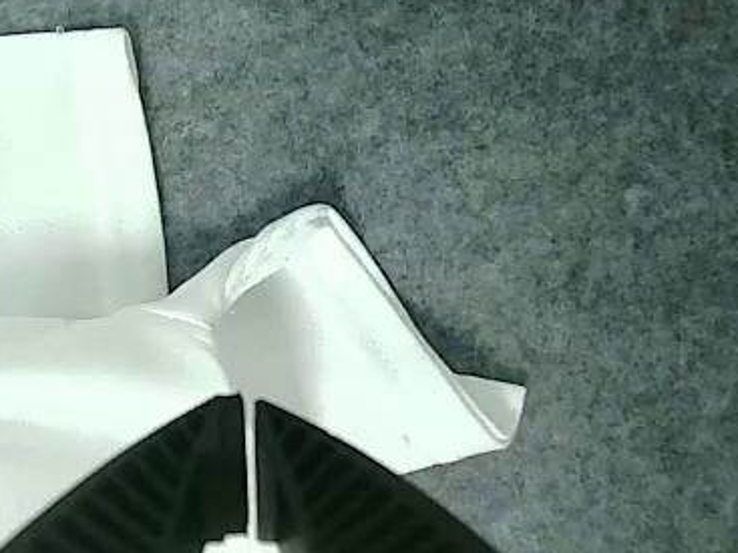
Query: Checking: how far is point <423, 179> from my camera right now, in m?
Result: 0.225
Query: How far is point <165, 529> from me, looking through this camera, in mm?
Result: 98
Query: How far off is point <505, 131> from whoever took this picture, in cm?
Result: 22.3
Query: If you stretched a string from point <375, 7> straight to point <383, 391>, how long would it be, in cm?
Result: 9.3
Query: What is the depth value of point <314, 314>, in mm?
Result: 224
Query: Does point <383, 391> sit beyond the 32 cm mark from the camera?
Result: no
